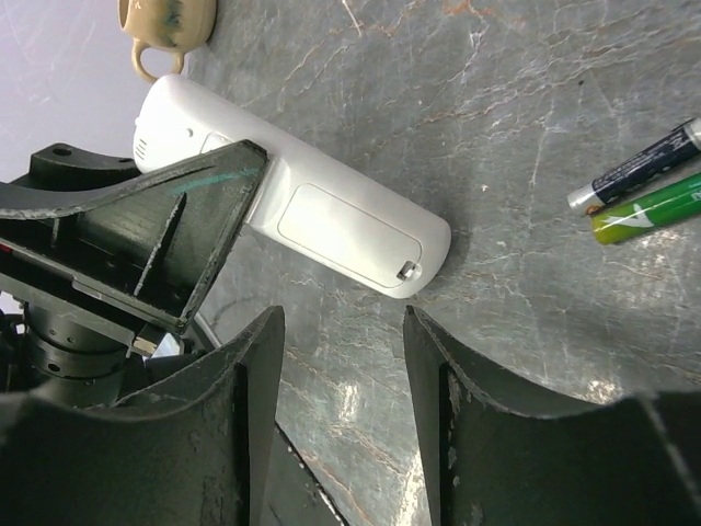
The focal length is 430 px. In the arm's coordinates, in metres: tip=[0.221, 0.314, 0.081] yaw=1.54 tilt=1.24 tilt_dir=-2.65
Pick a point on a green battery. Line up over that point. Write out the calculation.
Green battery: at (673, 203)
Going straight down, the gripper lands at: (473, 311)
Error right in the picture ≈ 0.080 m
Error up in the picture ≈ 0.032 m
Picture right, in the arm's axes = (cos(yaw), sin(yaw)) = (cos(1.54), sin(1.54)) = (0.031, 1.000)
Picture up, in the arm's axes = (-sin(yaw), cos(yaw)) = (-1.000, 0.031)
Move = error right × picture right + error up × picture up = 0.080 × (0.031, 1.000) + 0.032 × (-1.000, 0.031) = (-0.030, 0.081) m
Goal = tip + move = (0.221, 0.314) + (-0.030, 0.081) = (0.191, 0.395) m
Length of the move = √((-0.030)² + 0.081²) = 0.086 m
Lined up before moving (within 0.02 m)? 0.086 ≥ 0.02, so no
